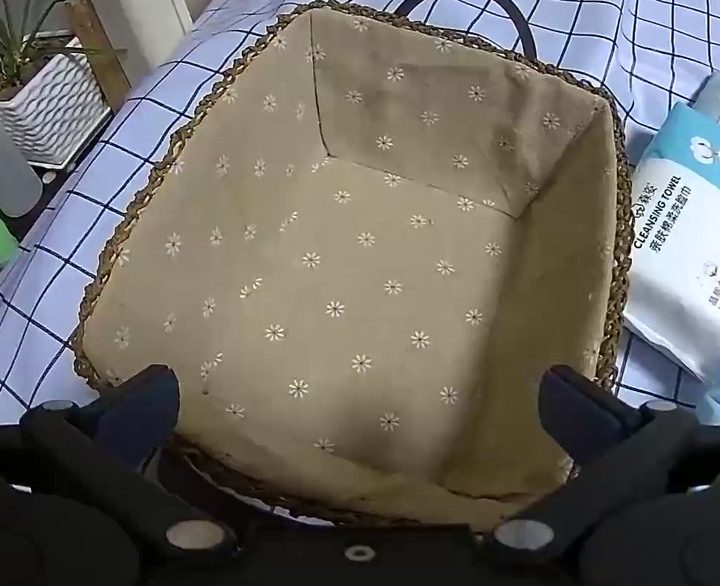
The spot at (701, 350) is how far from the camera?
23.9 cm

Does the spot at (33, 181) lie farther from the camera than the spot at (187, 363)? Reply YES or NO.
YES

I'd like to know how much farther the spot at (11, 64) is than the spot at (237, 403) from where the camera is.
23.7 cm

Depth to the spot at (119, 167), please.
30.9 cm

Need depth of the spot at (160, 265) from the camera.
21.4 cm

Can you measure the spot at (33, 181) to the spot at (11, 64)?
13.8 cm

